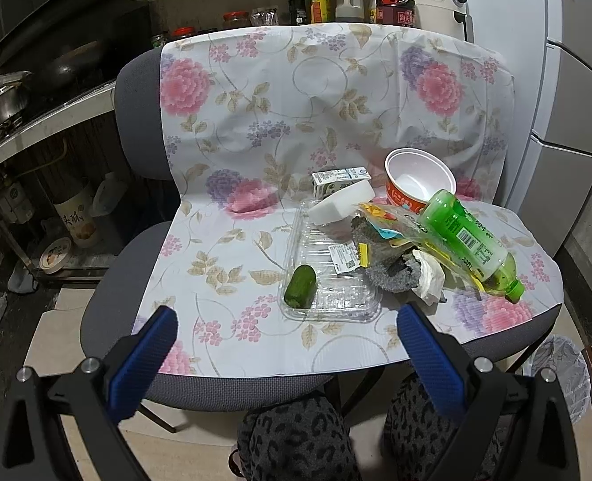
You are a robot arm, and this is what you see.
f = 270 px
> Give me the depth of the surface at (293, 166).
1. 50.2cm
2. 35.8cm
1
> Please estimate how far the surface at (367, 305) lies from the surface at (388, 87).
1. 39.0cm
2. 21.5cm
1
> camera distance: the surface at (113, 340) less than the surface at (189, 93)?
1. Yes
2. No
1
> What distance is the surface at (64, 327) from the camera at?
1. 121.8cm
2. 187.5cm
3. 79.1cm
3
